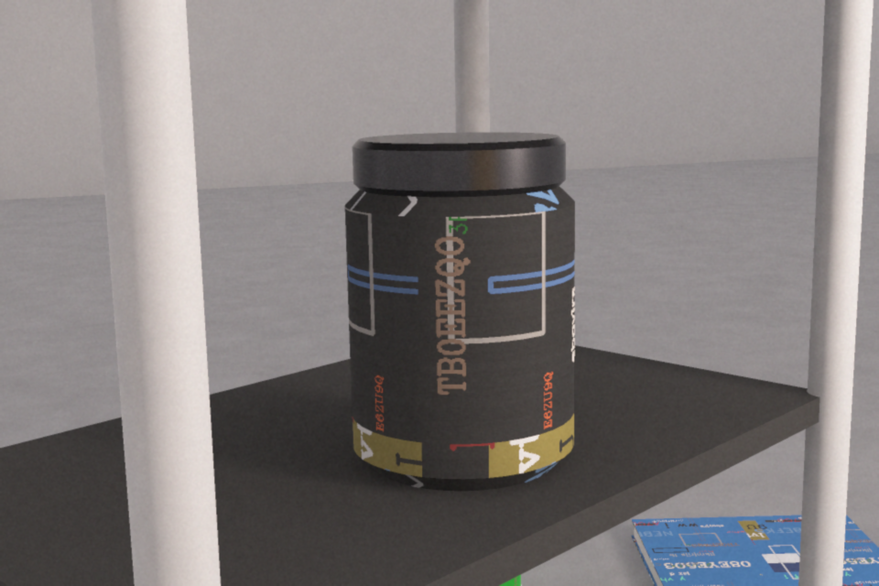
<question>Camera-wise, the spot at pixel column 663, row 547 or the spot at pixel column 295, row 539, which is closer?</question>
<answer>The spot at pixel column 295, row 539</answer>
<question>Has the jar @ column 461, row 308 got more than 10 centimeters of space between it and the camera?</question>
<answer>Yes</answer>
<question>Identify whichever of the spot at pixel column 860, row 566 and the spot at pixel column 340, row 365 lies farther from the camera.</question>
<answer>The spot at pixel column 860, row 566</answer>
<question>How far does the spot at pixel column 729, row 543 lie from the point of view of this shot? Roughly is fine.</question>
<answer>Approximately 70 centimeters</answer>
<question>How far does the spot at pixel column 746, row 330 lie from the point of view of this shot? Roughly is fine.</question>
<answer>Approximately 133 centimeters</answer>
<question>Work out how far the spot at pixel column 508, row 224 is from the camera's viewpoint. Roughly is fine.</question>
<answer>Approximately 31 centimeters</answer>
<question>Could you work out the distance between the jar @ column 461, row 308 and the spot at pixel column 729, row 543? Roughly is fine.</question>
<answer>Approximately 45 centimeters</answer>
